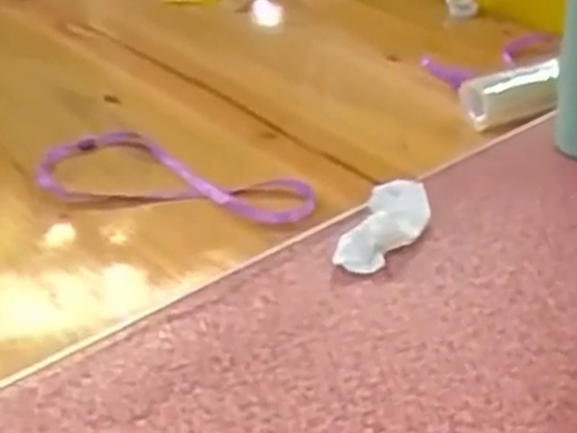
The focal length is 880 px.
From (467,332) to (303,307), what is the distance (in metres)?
0.105

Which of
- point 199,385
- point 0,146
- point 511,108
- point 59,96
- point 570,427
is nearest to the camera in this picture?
point 570,427

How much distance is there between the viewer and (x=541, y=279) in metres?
0.557

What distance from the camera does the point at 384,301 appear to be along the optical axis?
1.839 ft

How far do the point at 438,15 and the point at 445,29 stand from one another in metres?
0.020

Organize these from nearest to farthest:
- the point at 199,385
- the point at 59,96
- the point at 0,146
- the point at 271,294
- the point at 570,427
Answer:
the point at 570,427
the point at 199,385
the point at 271,294
the point at 0,146
the point at 59,96

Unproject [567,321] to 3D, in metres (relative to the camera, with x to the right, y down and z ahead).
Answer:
(0.171, 0.066, 0.524)

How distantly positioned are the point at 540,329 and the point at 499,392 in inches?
2.35

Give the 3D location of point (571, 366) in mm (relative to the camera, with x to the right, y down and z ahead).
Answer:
(163, 87, 492)

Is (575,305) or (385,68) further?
(385,68)

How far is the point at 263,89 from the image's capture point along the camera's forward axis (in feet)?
3.033

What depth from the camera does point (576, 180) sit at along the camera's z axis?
2.133 ft

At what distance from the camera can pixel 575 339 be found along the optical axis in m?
0.507

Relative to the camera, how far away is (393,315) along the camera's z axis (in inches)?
21.61

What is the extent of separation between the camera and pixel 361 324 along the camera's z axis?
1.788ft

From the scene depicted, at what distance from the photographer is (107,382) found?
0.529 m

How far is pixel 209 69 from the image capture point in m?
0.964

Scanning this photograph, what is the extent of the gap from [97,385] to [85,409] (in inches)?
0.72

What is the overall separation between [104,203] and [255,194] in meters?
0.116

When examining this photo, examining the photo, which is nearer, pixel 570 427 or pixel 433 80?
pixel 570 427

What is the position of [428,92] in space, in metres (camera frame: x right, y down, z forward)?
(0.139, -0.124, 0.864)

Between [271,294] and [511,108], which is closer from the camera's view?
[271,294]

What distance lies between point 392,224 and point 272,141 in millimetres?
231
